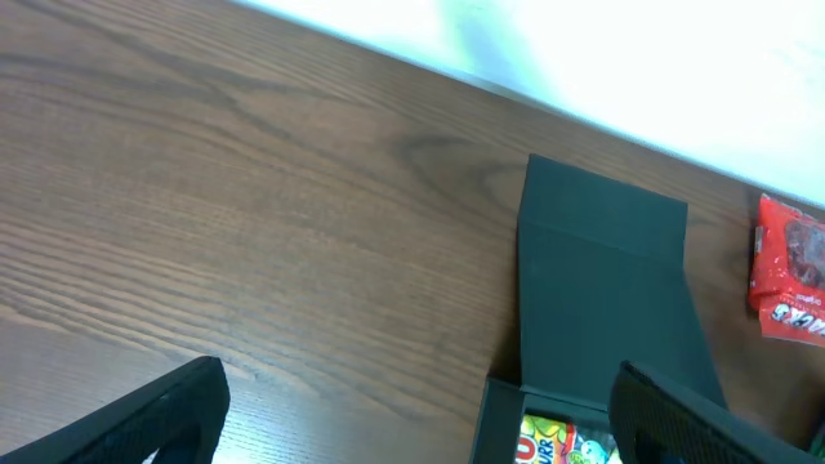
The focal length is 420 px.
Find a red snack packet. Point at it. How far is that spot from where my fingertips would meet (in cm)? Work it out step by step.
Where the fingertips would meet: at (411, 380), depth: about 9.5 cm
Red snack packet: at (786, 295), depth: about 44.8 cm
Ahead = object depth - fingertip depth = 44.8 - 9.5 = 35.3 cm
Right of the fingertips: about 40.2 cm
Down from the fingertips: about 3.5 cm
Distance = sqrt(ahead^2 + right^2 + down^2) = sqrt(35.3^2 + 40.2^2 + 3.5^2) = 53.6 cm
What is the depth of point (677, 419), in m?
0.071
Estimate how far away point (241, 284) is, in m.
0.385
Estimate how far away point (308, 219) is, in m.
0.407
